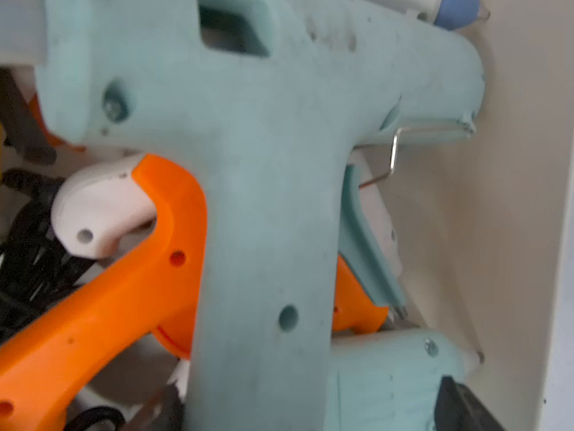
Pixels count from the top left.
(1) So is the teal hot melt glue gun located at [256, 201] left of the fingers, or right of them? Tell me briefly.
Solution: The teal hot melt glue gun located at [256, 201]? left.
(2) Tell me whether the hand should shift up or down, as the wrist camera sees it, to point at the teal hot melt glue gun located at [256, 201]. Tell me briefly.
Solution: Should be up.
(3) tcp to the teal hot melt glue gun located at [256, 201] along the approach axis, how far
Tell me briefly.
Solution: Roughly 0.012 m ahead of the tips.
